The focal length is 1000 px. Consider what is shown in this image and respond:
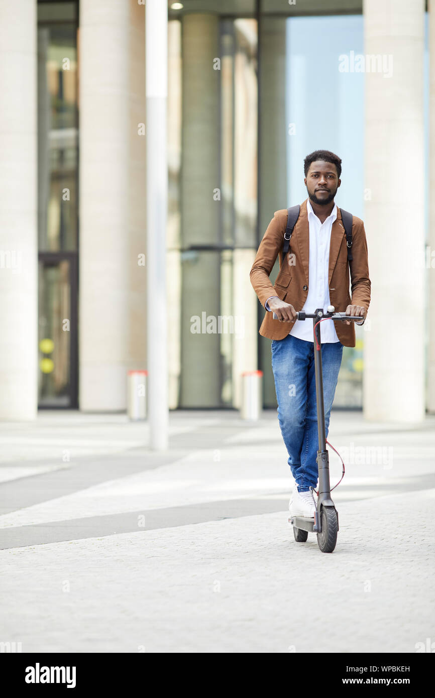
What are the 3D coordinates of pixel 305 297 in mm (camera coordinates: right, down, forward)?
(465, -272, 5281)

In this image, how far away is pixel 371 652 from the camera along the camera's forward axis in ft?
10.9

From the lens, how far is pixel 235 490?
25.5ft

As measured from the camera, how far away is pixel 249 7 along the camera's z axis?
19.2m

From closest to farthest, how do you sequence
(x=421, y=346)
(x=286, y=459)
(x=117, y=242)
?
(x=286, y=459), (x=421, y=346), (x=117, y=242)

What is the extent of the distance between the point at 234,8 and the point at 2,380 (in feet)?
28.0

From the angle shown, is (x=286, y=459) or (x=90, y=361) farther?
(x=90, y=361)

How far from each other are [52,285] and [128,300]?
189 centimetres

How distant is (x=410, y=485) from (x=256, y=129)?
487 inches

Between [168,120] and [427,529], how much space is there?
1502 centimetres

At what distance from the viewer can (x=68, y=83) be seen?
19828mm

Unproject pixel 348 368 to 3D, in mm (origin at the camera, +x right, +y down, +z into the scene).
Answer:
(2416, 365, 18406)

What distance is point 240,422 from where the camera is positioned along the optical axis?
628 inches

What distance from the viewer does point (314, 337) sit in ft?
16.9

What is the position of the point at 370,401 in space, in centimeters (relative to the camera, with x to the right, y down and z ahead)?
(240, 83, 1567)

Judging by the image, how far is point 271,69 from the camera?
1923cm

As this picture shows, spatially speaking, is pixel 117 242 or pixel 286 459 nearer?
pixel 286 459

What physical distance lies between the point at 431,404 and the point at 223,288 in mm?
4494

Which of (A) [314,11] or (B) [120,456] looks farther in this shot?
(A) [314,11]

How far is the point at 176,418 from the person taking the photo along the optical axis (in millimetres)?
17391

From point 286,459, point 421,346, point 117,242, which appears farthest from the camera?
point 117,242

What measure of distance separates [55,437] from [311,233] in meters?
8.40
